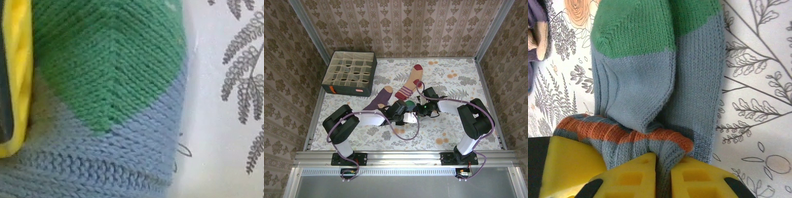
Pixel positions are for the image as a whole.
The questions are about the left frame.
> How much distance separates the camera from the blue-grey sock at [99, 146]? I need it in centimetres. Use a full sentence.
Looking through the camera, the blue-grey sock at [99, 146] is about 8.0 cm away.
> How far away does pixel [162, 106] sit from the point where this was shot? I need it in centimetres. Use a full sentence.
From the lens, pixel [162, 106] is about 8.8 cm away.
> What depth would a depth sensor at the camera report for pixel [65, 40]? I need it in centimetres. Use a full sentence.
Pixel [65, 40] appears at a camera distance of 8.0 cm.
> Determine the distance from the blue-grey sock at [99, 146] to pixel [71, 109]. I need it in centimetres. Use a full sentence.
Between the blue-grey sock at [99, 146] and pixel [71, 109], the distance is 0.9 cm.
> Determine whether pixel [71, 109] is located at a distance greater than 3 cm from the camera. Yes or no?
yes
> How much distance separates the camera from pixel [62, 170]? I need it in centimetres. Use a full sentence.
Pixel [62, 170] appears at a camera distance of 7.9 cm.
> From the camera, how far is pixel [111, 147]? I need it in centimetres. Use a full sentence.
From the viewpoint of this photo, pixel [111, 147] is 8.1 cm away.
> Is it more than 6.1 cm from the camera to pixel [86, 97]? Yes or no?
yes
